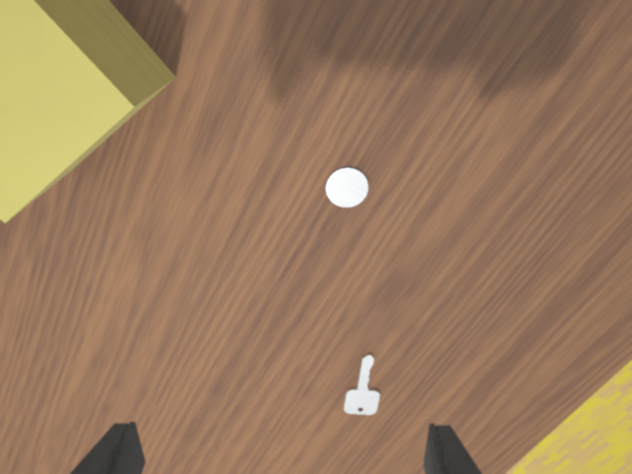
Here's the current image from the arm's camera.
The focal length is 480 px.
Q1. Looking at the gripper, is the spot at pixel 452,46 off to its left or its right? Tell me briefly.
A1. For the spot at pixel 452,46, it's right.

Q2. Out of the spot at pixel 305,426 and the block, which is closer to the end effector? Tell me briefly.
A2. Looks like the block.

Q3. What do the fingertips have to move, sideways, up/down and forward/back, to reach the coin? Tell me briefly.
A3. Should be 2.3 cm right, 0.9 cm up and 14.9 cm forward.

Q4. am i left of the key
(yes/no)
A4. yes

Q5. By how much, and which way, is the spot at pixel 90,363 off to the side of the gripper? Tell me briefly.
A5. 13.9 cm left to line up with the spot at pixel 90,363.

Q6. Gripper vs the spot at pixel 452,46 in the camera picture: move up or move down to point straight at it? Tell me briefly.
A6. Go up.

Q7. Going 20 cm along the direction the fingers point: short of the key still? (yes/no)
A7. no

